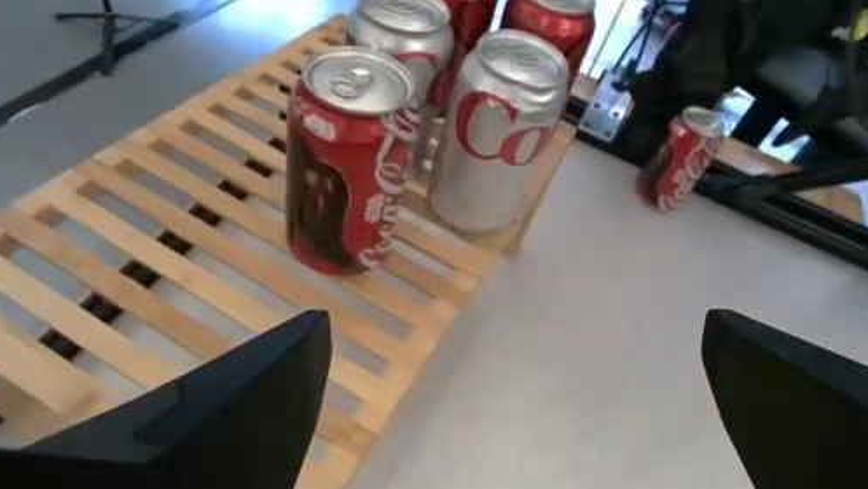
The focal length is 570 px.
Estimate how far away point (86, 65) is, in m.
1.907
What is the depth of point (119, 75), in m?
1.910
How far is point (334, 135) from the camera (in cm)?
26.5
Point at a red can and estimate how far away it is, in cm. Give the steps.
Location: (669, 177)
Edges: (655, 204), (710, 111)
Apparent size = √((710 − 655)² + (204 − 111)²) = 108 px
Physical size ≈ 12.6 cm
Depth = focal length × physical size / apparent size = 570 × 12.6 / 108 = 66.5 cm
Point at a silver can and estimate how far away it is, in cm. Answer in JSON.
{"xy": [402, 16], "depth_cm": 31.7}
